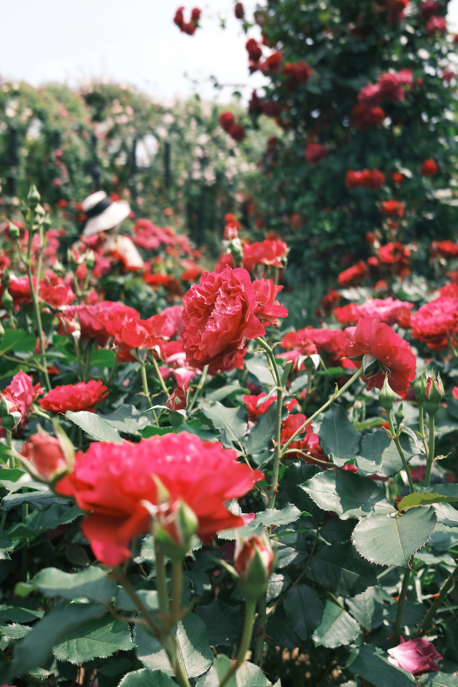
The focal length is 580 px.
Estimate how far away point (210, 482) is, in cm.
26.9
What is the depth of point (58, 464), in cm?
28.0
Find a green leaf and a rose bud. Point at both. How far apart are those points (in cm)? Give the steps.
Green leaf: at (50, 634), depth ≈ 26.8 cm
Rose bud: at (253, 565), depth ≈ 28.5 cm
Difference in the image plane ≈ 9.9 cm
Depth difference = 28.5 - 26.8 = 1.7 cm
Straight-line distance = √(difference in the image plane² + depth difference²) = √(9.9² + 1.7²) = 10.0 cm
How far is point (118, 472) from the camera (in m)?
0.27
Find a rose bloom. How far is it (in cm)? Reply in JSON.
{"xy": [134, 483], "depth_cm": 26.5}
